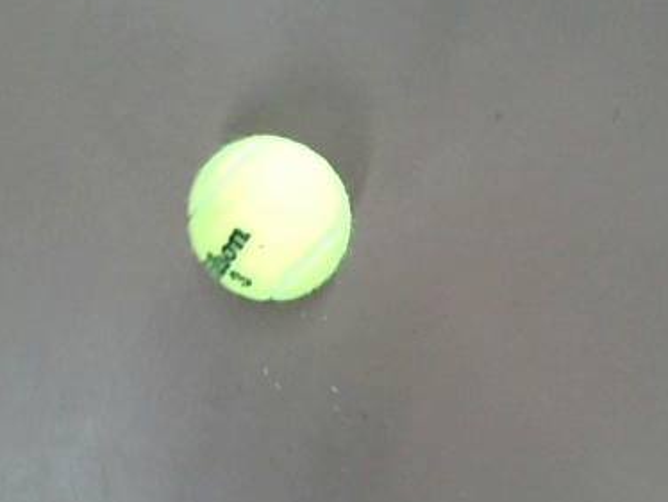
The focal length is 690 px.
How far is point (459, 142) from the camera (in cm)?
32.0
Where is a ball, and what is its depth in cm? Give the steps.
Position in the image: (268, 218)
Opposite edges: (269, 134), (269, 301)
Span in the image = 301 - 134 = 167 px
True span ≈ 6.6 cm
Distance = focal length · true span / span in the image = 690 · 6.6 / 167 = 27.3 cm
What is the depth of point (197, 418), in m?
0.352
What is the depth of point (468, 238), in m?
0.336
